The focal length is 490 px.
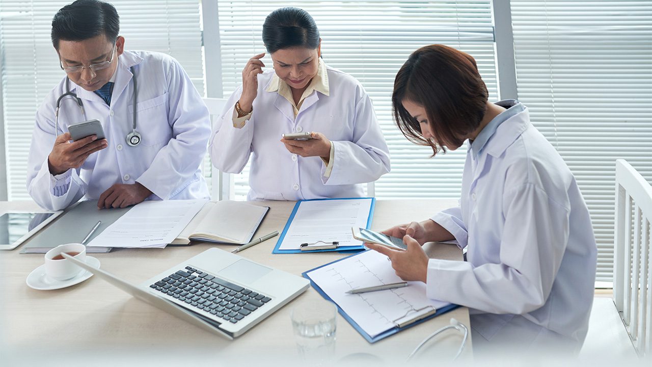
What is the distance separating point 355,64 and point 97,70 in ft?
4.45

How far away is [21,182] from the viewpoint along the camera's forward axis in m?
2.63

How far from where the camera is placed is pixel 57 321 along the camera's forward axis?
41.3 inches

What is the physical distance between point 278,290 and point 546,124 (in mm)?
1982

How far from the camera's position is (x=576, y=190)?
107 centimetres

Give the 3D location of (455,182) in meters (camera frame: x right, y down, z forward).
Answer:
(0.71, -0.01, 2.69)

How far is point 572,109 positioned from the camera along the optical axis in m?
2.52

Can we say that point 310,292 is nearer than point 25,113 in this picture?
Yes

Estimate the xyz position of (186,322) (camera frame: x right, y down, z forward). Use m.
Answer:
(-0.29, 0.29, 1.01)

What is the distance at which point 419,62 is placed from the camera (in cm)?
112

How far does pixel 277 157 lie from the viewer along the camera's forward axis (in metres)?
1.86

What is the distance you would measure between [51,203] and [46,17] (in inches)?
53.4

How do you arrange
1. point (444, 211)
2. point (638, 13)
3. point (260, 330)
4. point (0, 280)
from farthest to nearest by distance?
point (638, 13) → point (444, 211) → point (260, 330) → point (0, 280)

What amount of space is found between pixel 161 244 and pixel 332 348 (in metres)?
0.76

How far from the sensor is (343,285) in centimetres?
112

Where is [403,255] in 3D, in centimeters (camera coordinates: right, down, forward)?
(18, 16, 111)

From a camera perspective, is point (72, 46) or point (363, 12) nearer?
point (72, 46)

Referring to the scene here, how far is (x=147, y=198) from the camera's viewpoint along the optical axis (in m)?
1.87

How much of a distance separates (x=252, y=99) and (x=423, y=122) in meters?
0.80

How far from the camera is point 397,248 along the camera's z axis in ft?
3.89

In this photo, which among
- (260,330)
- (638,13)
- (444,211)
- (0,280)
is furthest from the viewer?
(638,13)

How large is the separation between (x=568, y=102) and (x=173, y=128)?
1.95m

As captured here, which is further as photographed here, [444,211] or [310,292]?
[444,211]
